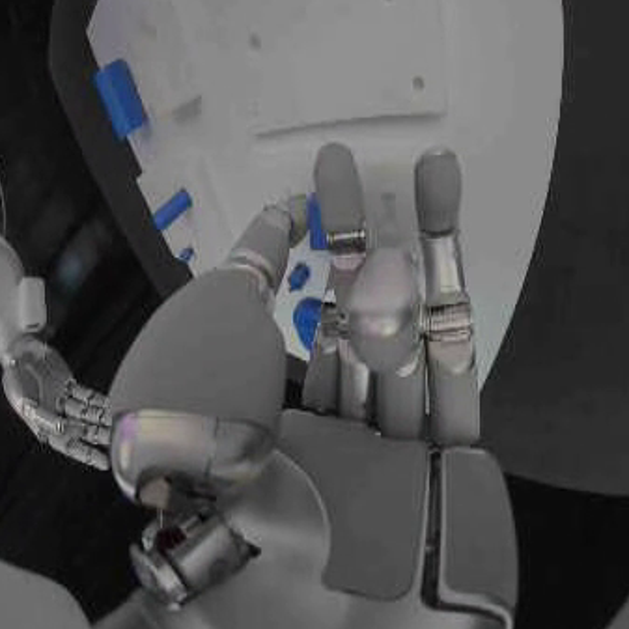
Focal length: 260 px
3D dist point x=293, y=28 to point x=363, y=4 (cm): 3.3
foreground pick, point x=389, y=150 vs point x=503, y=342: point x=389, y=150
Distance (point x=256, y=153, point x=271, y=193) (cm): 2.3
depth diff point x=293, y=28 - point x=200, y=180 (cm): -10.0
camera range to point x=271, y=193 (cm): 15.9
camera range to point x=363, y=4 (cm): 6.6
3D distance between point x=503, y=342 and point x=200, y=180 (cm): 25.0
